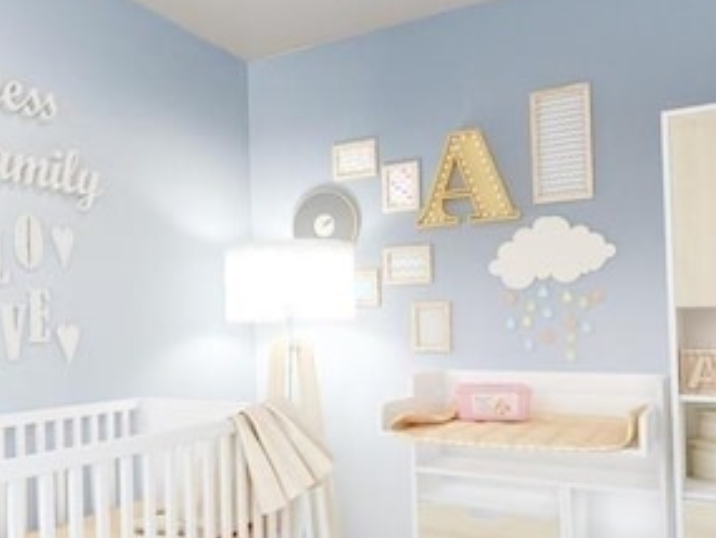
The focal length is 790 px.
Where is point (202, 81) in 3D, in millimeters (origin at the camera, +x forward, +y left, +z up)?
(3561, 704, 823)

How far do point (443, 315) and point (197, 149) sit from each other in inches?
50.1

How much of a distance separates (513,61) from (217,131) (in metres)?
1.27

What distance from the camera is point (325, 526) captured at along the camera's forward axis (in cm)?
341

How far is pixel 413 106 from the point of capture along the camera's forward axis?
3.51 meters

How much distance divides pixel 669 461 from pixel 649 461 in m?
0.08

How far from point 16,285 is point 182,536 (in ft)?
3.24

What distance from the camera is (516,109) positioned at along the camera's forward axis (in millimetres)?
3318

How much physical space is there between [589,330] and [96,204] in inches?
73.9

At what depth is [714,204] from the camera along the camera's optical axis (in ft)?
8.40

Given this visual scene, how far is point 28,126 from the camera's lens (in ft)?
8.35

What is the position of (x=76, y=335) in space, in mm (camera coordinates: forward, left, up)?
(2646, 988, -229)

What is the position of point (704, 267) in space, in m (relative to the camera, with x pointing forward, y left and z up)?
(2.56, -0.99, -0.01)

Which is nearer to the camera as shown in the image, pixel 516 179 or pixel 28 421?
pixel 28 421

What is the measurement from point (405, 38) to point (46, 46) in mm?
1537

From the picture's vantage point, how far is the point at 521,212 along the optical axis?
326 centimetres

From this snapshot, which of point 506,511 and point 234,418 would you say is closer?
point 234,418

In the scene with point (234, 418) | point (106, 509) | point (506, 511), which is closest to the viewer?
point (106, 509)

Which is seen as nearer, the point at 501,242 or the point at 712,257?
the point at 712,257

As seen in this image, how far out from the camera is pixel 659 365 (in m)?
3.02

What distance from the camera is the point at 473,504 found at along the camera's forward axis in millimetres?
2904

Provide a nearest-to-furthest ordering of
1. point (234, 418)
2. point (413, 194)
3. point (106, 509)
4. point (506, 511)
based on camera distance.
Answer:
point (106, 509)
point (234, 418)
point (506, 511)
point (413, 194)

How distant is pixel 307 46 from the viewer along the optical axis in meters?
3.76
